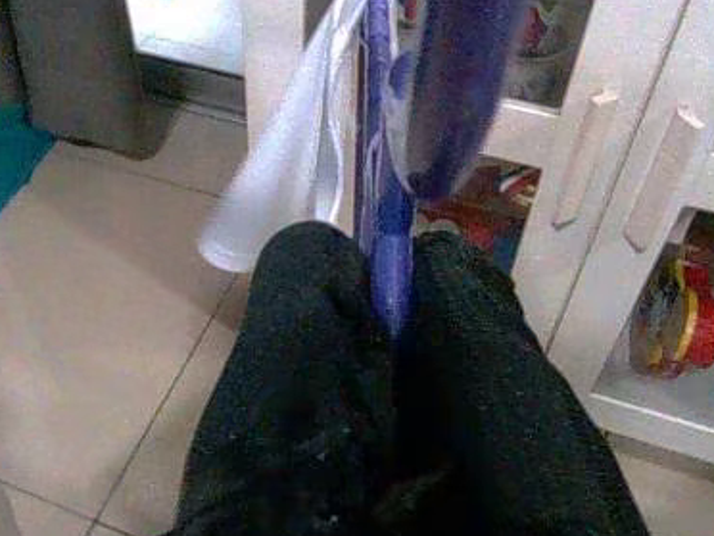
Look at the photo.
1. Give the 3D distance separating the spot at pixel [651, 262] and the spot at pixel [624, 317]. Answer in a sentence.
The distance separating the spot at pixel [651, 262] and the spot at pixel [624, 317] is roughly 8.8 centimetres.
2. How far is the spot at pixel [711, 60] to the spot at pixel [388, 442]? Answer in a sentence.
The real-world distance between the spot at pixel [711, 60] and the spot at pixel [388, 442] is approximately 56.6 centimetres.
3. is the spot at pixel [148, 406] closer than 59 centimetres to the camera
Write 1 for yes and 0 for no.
0
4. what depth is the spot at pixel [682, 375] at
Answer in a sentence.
Relative to the camera, the spot at pixel [682, 375] sits at a depth of 91.2 centimetres.
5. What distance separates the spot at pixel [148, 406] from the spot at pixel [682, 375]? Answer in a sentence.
The distance from the spot at pixel [148, 406] to the spot at pixel [682, 375] is 62.7 centimetres.
